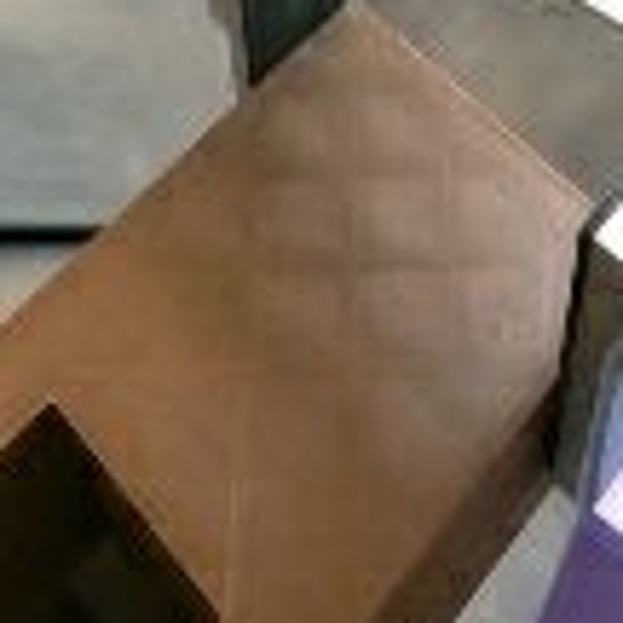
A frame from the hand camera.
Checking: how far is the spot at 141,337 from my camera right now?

12.6 cm

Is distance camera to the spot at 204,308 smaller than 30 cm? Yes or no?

yes

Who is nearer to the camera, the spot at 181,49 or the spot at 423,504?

the spot at 423,504

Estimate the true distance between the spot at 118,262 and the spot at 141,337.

1.1 cm

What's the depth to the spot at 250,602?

10.7 cm

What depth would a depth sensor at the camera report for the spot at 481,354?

12.1 cm

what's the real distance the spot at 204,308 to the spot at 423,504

3.8 cm

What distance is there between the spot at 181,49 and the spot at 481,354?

37.6 cm

